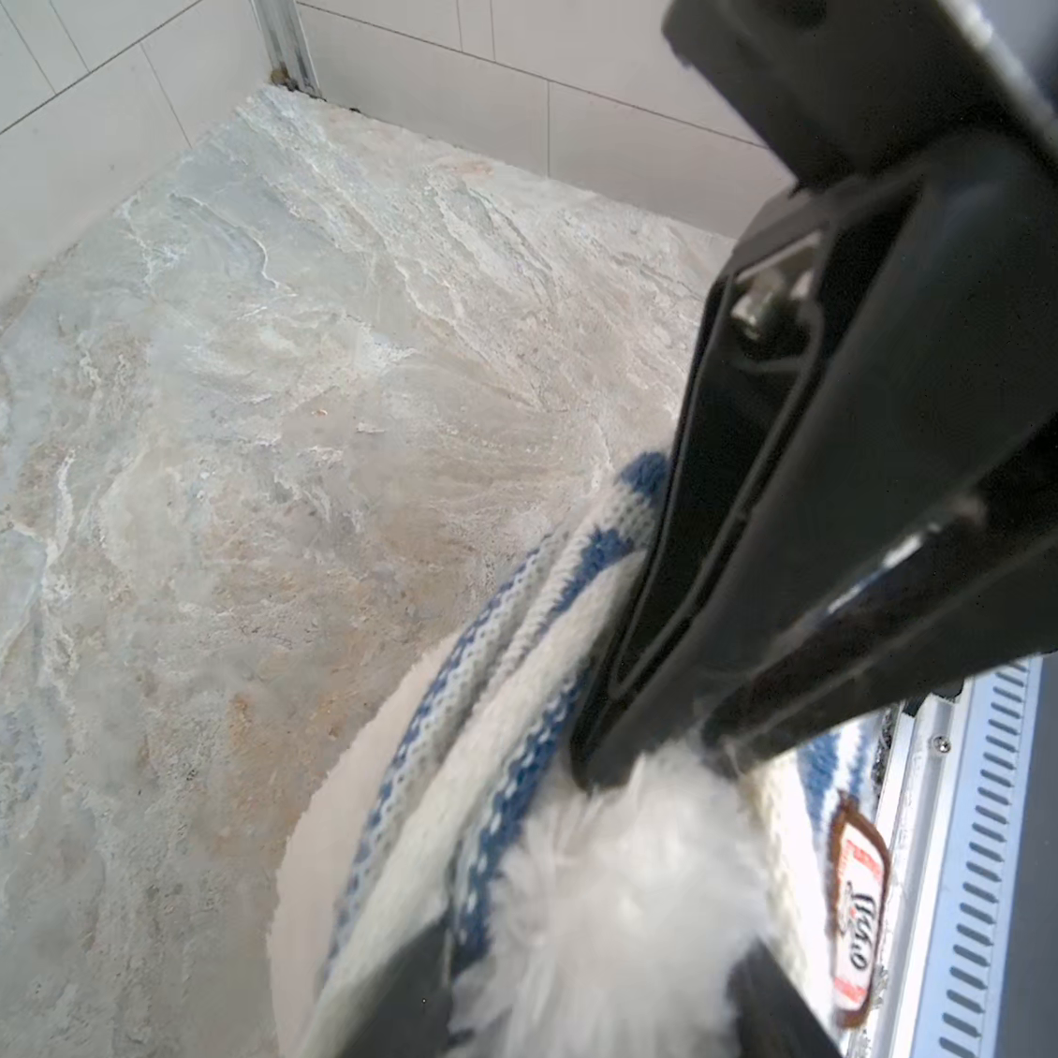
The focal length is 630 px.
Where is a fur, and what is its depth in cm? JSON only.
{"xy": [594, 1016], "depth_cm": 7.8}
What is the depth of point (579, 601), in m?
0.10
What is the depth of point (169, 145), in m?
0.63
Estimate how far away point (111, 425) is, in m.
0.48
